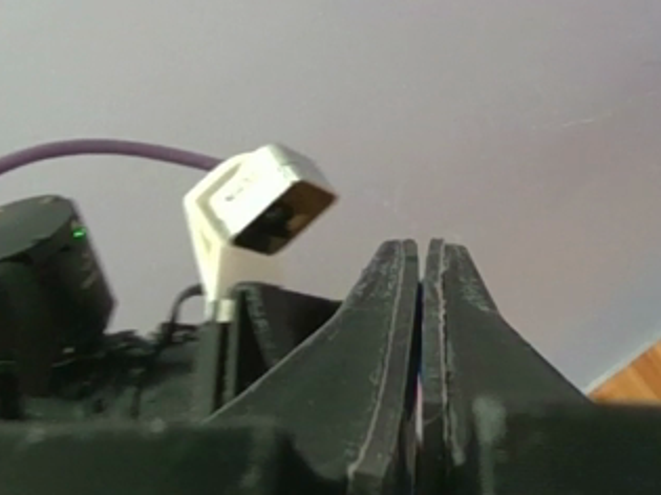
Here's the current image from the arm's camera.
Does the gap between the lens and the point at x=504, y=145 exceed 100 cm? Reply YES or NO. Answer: NO.
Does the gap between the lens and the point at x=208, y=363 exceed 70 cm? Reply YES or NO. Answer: NO.
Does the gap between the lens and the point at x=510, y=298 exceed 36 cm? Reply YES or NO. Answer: YES.
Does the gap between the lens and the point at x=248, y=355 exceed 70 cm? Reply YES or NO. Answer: NO.
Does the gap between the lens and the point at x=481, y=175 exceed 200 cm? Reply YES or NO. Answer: NO.
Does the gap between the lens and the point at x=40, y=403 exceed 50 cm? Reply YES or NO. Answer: NO.
